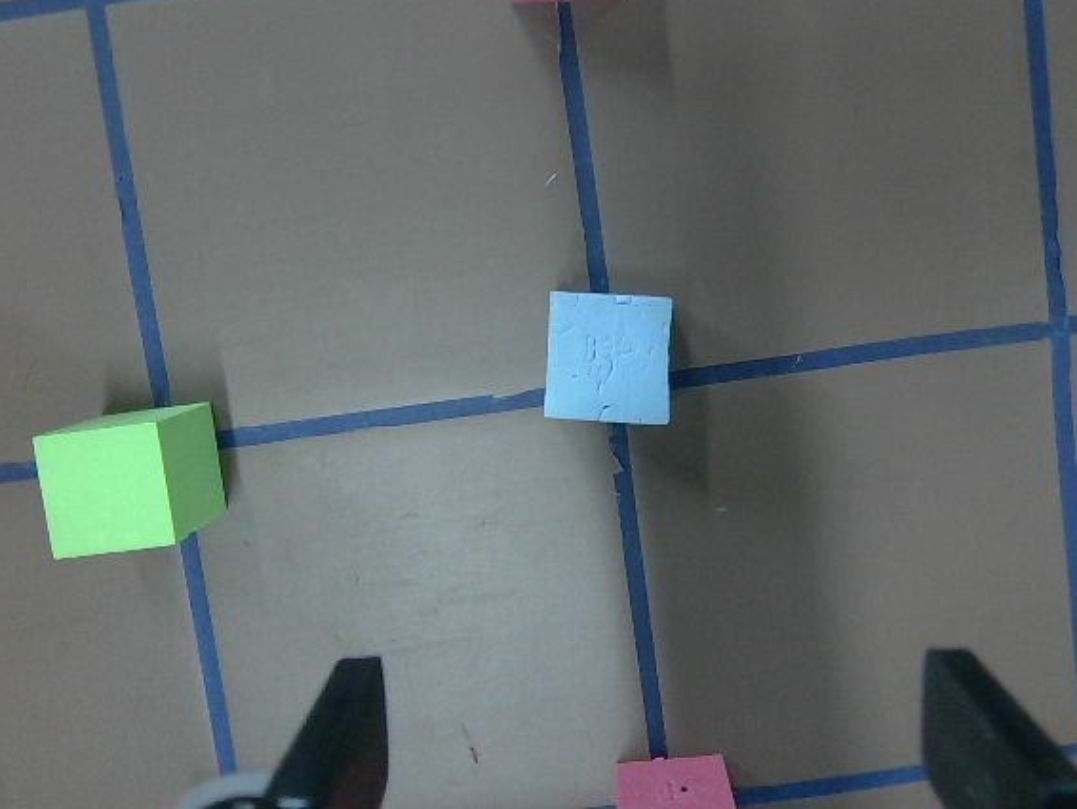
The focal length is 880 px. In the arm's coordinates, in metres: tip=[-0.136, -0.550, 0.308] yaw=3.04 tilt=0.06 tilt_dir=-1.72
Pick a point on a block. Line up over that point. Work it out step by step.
Block: at (128, 480)
Where the gripper would land: (606, 433)
Error right in the picture: about -0.227 m
Error up in the picture: about -0.009 m
Picture right, in the arm's axes = (cos(yaw), sin(yaw)) = (cos(3.04), sin(3.04)) = (-0.995, 0.101)
Picture up, in the arm's axes = (-sin(yaw), cos(yaw)) = (-0.101, -0.995)
Move = error right * picture right + error up * picture up = -0.227 * (-0.995, 0.101) + (-0.009) * (-0.101, -0.995) = (0.227, -0.014) m
New position = tip + move = (-0.136, -0.550) + (0.227, -0.014) = (0.091, -0.564) m
Length of the move = sqrt(0.227^2 + (-0.014)^2) = 0.227 m
Already lined up (within 0.02 m)? 0.227 >= 0.02, so no
